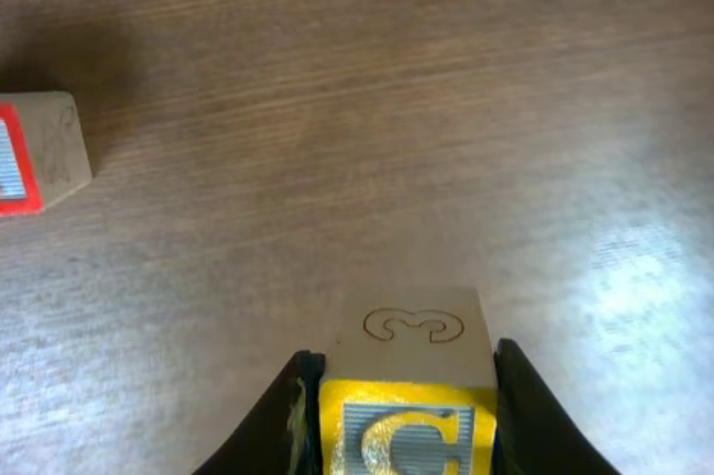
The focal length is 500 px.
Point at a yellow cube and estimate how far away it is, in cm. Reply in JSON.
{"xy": [409, 390], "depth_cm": 8.1}
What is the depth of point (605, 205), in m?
0.188
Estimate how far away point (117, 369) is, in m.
0.187
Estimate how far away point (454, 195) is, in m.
0.180
